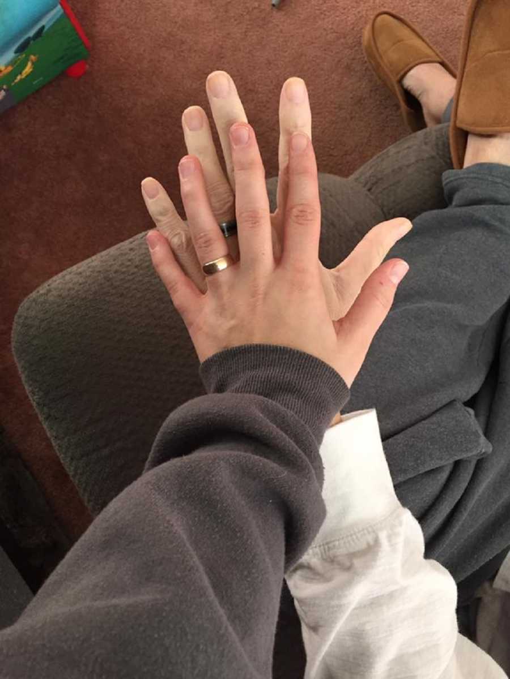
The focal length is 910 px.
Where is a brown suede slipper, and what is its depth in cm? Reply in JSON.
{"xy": [400, 60], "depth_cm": 109.1}
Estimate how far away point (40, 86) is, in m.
1.135
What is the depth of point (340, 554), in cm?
61.8
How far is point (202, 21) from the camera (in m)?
1.144
